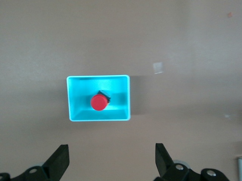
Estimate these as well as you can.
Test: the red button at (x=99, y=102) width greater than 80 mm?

No.

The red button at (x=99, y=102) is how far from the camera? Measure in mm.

333

